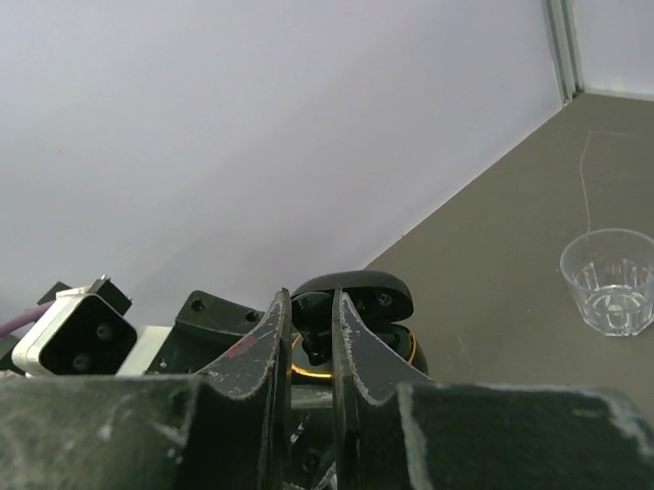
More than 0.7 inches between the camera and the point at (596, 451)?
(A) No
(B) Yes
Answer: (B)
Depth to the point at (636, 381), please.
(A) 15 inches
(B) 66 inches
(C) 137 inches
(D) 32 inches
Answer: (A)
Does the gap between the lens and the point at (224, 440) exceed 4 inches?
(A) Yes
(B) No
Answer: (B)
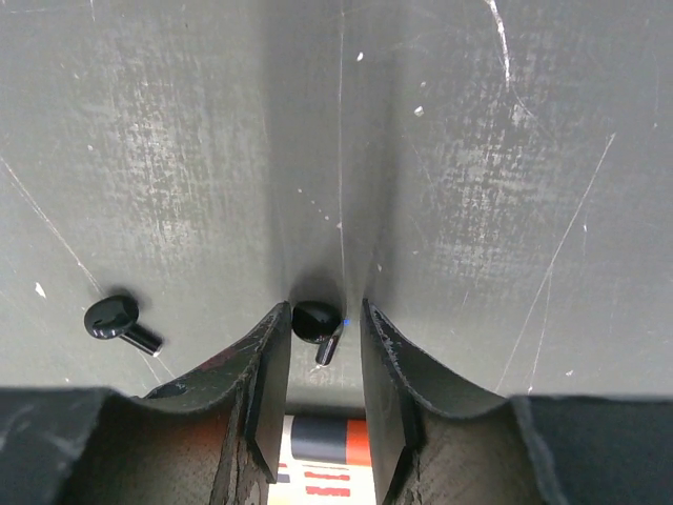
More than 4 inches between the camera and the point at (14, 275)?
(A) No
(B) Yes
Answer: (B)
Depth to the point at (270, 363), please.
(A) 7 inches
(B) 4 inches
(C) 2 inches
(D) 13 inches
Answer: (B)
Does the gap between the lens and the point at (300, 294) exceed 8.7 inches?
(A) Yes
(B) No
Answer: (B)
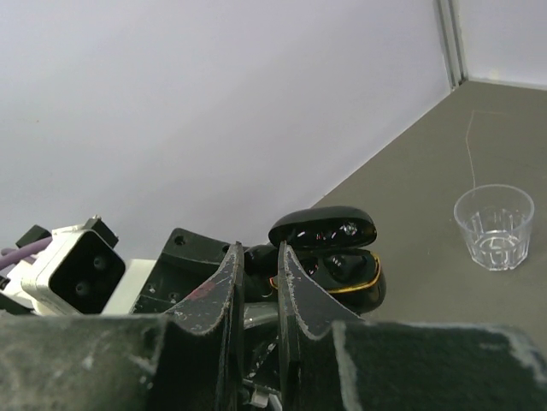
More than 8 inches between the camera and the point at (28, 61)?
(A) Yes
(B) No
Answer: (A)
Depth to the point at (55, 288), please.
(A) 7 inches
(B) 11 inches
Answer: (A)
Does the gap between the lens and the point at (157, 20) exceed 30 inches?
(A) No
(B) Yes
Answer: (A)
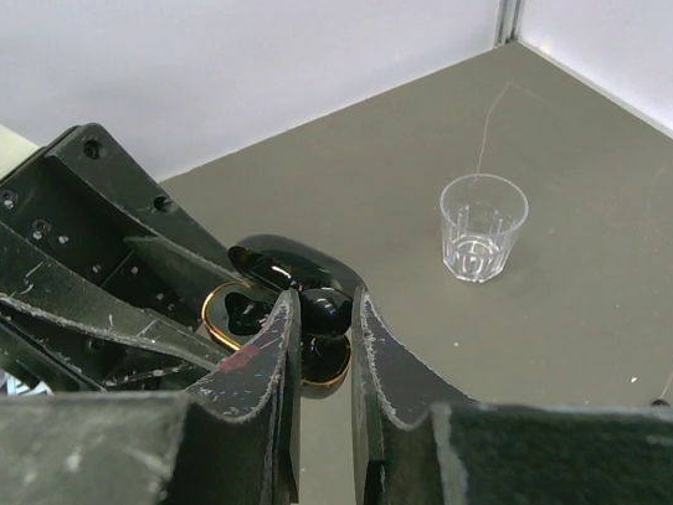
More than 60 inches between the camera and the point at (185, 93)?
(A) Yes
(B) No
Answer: (B)
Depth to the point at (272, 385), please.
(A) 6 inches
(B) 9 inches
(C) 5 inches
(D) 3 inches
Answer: (D)
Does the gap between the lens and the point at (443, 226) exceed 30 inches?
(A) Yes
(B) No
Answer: (B)
